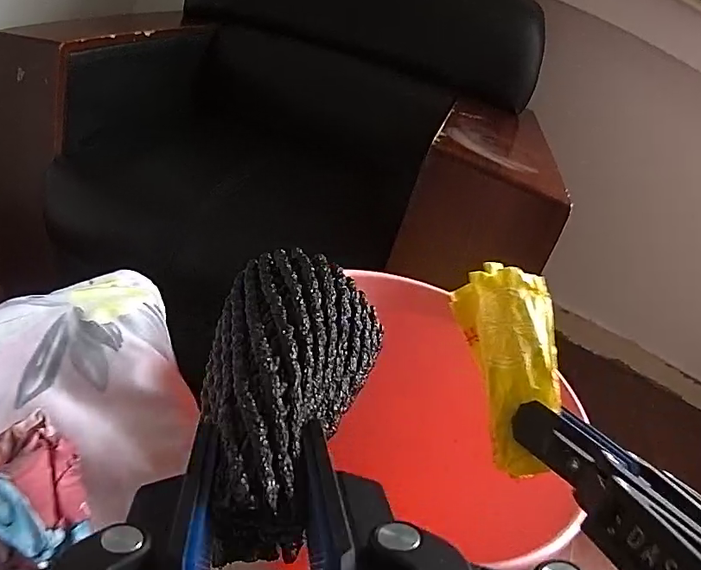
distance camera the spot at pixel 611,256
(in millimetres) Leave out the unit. 1302
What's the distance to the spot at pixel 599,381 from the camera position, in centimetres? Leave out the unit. 132.4
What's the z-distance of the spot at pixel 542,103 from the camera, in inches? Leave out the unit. 46.5
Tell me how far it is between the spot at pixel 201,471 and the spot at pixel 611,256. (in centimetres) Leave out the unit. 141.7
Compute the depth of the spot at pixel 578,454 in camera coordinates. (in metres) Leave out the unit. 0.174
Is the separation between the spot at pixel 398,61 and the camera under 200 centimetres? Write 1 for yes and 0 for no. 1
